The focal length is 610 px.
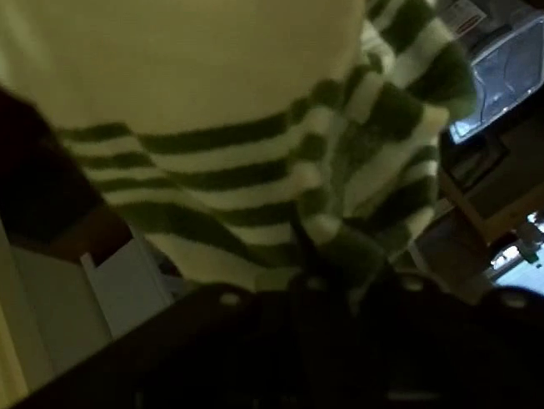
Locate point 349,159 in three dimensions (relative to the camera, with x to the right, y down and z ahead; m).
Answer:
(0.019, -0.011, 0.154)

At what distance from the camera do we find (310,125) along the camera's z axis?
0.147m

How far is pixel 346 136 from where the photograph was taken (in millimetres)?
153

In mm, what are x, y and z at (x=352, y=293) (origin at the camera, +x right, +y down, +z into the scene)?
(17, 19, 135)

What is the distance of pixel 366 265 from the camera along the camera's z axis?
13.9cm

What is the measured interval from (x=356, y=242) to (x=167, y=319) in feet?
0.167

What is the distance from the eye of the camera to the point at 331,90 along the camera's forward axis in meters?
0.146

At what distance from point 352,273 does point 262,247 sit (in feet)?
0.080

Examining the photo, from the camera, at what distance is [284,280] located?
0.158m

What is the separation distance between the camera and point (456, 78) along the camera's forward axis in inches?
6.34

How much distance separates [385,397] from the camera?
92 mm

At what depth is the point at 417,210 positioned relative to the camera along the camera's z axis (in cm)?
15.9

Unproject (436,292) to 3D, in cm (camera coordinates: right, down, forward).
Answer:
(3.3, 1.8, 12.9)

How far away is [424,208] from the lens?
0.159 m
